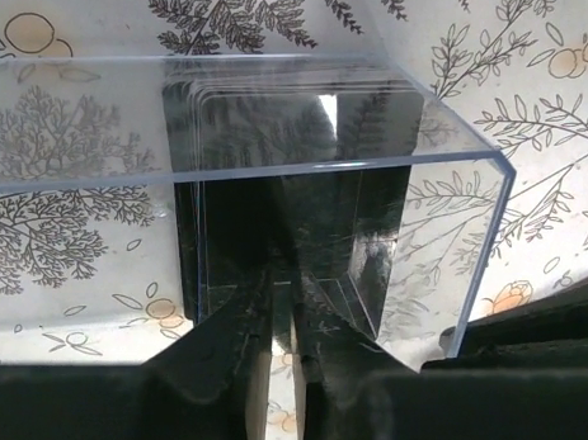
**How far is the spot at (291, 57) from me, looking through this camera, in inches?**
Roughly 6 in.

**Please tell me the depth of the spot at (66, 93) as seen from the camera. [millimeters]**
It's about 121 mm away.

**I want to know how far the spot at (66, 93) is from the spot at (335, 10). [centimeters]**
It comes to 7 cm.

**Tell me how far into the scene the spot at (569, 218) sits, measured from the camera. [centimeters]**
Roughly 20 cm.

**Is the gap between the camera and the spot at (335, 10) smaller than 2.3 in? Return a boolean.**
False

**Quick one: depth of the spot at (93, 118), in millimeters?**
About 111 mm from the camera.

